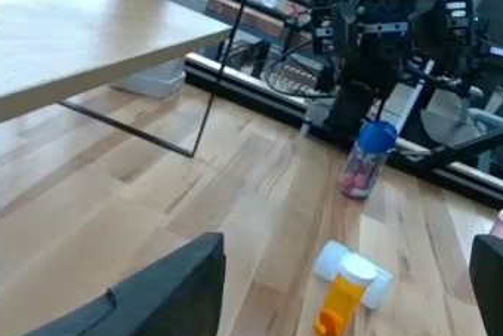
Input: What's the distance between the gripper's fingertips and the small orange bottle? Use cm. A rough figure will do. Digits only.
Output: 22
